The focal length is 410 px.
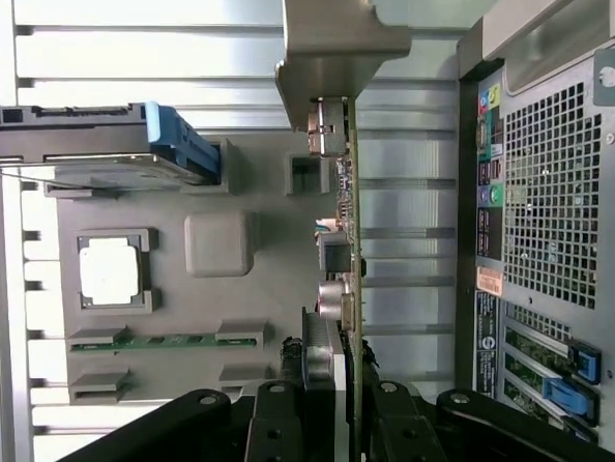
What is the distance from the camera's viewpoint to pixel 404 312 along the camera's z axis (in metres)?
0.33

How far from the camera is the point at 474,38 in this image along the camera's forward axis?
0.28 m

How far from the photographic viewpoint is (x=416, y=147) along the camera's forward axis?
0.33m

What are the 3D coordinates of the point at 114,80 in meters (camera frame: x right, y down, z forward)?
(-0.153, -0.119, 0.320)

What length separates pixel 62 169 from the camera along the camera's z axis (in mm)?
190

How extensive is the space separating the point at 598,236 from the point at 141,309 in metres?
0.29

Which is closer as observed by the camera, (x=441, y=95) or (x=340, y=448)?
(x=340, y=448)

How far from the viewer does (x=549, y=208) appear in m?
0.23

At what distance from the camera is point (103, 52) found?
31.9cm

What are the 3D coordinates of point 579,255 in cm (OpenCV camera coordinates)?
(13.6, 1.2, 20.2)

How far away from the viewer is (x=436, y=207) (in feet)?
1.08

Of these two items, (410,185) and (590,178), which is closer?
(590,178)

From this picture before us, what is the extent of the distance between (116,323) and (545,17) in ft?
1.14

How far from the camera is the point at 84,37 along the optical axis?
0.32 metres

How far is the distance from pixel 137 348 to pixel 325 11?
0.28 meters

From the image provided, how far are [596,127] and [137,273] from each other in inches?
11.76

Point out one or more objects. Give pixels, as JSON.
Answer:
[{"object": "gpu", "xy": [335, 291]}]

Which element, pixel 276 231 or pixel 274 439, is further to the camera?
pixel 276 231
